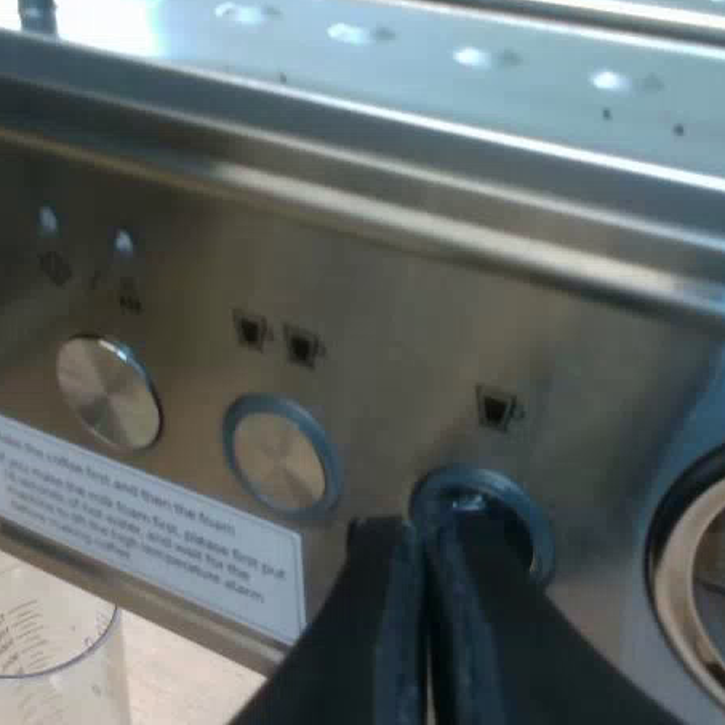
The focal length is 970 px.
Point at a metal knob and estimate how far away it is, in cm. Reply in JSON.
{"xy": [109, 389], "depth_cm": 14.5}
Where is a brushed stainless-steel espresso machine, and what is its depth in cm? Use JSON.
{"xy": [530, 325], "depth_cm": 10.8}
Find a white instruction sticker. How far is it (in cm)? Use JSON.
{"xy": [130, 509], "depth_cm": 15.6}
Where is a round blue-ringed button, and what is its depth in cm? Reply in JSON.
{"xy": [506, 509], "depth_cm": 12.1}
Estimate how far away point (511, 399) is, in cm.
11.3
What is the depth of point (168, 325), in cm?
13.4
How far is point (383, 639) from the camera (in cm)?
8.5
